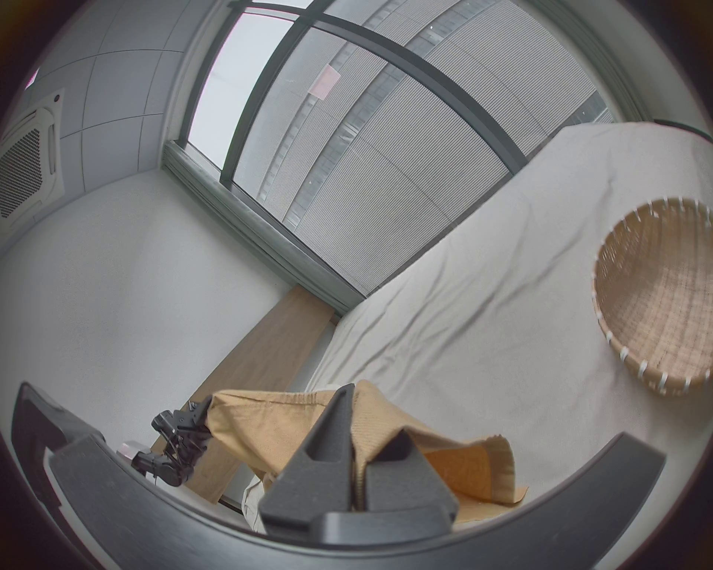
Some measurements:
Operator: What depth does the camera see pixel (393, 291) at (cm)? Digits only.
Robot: 108.6
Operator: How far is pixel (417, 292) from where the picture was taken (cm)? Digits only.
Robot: 82.5
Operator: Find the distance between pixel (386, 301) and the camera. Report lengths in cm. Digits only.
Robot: 105.6
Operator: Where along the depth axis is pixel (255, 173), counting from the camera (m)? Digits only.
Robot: 1.354
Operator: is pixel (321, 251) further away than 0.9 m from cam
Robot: yes
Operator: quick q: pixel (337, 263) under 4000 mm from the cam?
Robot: yes
